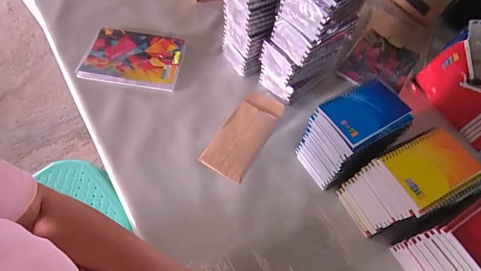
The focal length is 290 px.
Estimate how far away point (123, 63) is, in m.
0.635
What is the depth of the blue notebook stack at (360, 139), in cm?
51.2
